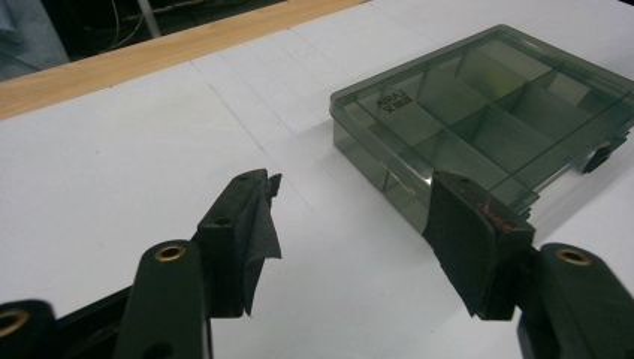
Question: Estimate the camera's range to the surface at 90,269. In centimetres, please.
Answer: 20.0 cm

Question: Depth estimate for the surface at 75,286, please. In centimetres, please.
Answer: 19.3 cm

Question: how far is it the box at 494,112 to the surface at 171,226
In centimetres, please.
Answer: 24.2 cm

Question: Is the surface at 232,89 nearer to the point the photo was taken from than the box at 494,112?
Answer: No

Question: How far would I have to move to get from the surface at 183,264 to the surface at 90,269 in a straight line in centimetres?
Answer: 18.0 cm

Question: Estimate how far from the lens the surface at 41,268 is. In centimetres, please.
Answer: 20.0 cm

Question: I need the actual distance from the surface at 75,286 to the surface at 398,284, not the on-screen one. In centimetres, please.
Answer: 19.4 cm

